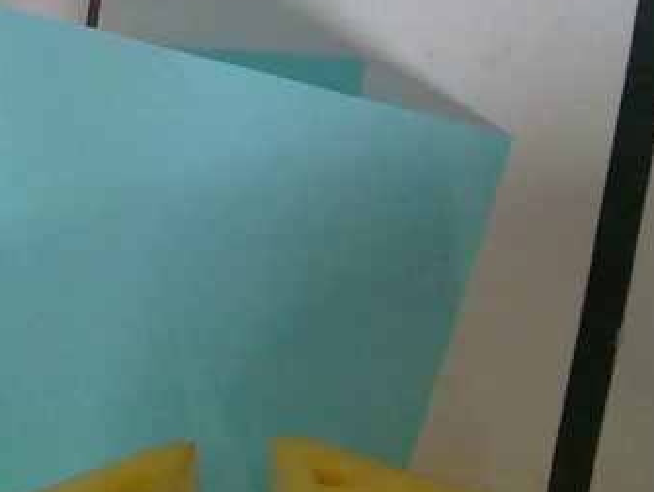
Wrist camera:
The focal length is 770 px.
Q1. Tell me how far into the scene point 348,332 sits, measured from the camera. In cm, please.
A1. 9.7cm

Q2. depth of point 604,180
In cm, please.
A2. 8.0cm

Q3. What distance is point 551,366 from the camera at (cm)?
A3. 8.4cm

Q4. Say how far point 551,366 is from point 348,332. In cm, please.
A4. 2.4cm

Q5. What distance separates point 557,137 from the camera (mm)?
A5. 83mm

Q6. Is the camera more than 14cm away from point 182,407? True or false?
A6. False

